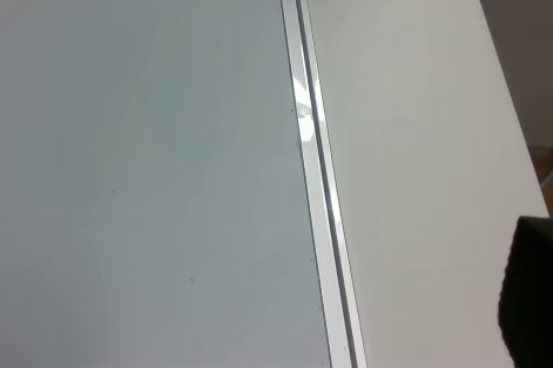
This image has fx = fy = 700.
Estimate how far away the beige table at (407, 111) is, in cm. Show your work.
Real span ≈ 12.0 cm
Opposite edges: (326, 124), (509, 95)
Span in pixels = √((509 − 326)² + (124 − 95)²) = 185 px
Distance = focal length × real span ÷ span in pixels = 700 × 12.0 ÷ 185 = 45.4 cm
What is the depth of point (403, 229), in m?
0.38
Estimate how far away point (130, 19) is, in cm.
46.8
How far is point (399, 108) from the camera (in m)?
0.43
